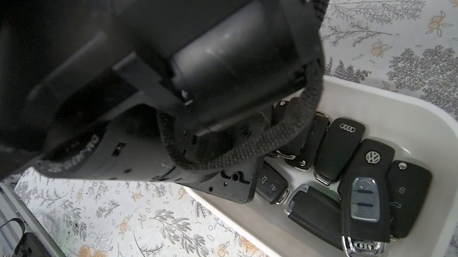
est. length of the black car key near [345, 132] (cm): 7.0
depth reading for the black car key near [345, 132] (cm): 24.4
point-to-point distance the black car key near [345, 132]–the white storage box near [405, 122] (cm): 5.2
